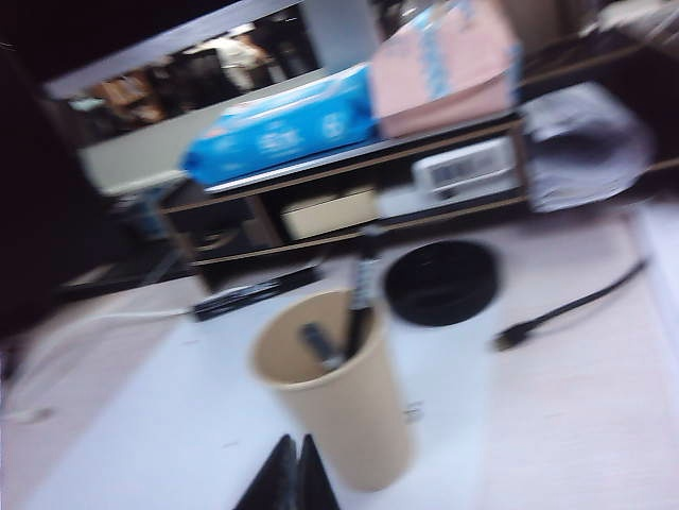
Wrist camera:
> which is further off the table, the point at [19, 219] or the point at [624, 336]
The point at [19, 219]
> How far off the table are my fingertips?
16.0 centimeters
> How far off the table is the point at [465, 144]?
9.5 centimeters
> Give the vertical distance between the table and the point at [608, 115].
10.0 centimeters
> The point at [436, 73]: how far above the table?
15.6 centimeters
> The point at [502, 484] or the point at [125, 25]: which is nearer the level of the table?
The point at [502, 484]
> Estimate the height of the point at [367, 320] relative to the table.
9.2 centimeters
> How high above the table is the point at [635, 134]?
8.5 centimeters
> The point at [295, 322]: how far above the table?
8.7 centimeters
